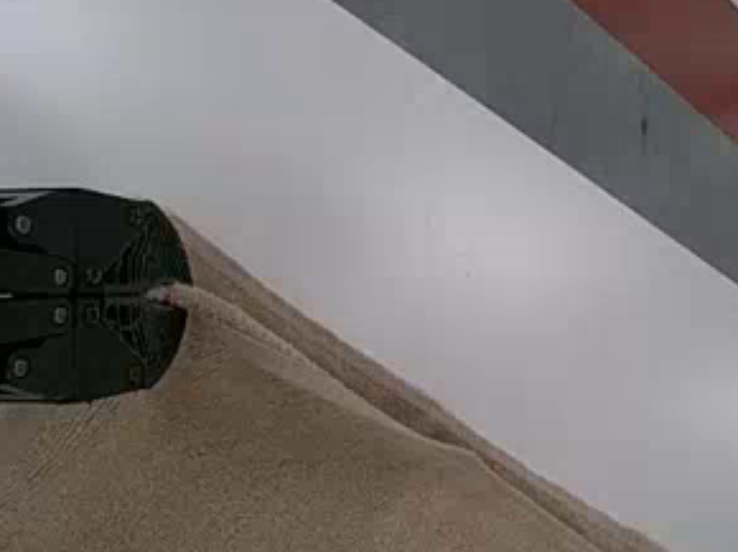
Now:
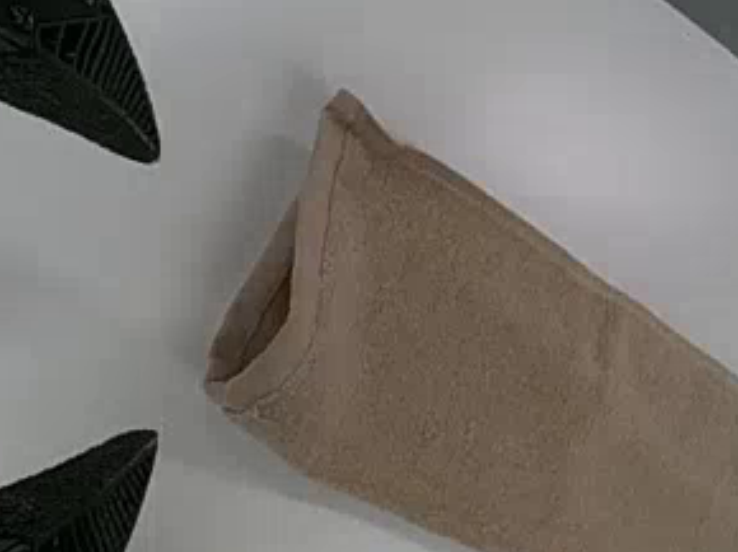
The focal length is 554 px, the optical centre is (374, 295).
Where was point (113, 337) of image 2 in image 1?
out of view
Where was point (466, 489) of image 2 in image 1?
out of view
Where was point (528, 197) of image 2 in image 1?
[322, 281]
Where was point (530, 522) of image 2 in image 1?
out of view
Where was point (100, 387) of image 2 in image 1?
out of view
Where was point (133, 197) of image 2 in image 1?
out of view
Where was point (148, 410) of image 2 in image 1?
out of view
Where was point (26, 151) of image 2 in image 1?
out of view
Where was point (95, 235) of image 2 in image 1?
out of view
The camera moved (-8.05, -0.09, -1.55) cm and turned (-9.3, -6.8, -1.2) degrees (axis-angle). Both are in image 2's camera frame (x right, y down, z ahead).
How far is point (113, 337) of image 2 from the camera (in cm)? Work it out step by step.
Match in image 1: out of view, so can't triangulate
Depth ≈ 23.1 cm
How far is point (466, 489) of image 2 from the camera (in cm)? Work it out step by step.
Match in image 1: out of view, so can't triangulate
Depth ≈ 28.3 cm
